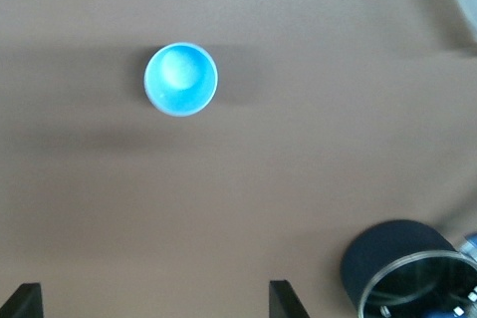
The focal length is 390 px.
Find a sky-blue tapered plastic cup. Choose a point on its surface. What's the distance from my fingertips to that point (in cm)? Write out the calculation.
Where the fingertips would meet: at (157, 286), depth ≈ 16.4 cm
Sky-blue tapered plastic cup: at (181, 74), depth ≈ 46.8 cm
Forward = object depth - fingertip depth = 46.8 - 16.4 = 30.4 cm
Right of the fingertips ≈ 1.0 cm
Down from the fingertips ≈ -14.7 cm
Total distance = √(forward² + right² + down²) = √(30.4² + 1.0² + (-14.7)²) = 33.8 cm
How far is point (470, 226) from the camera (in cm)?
55.2
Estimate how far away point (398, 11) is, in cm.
45.1
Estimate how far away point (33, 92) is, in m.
0.49
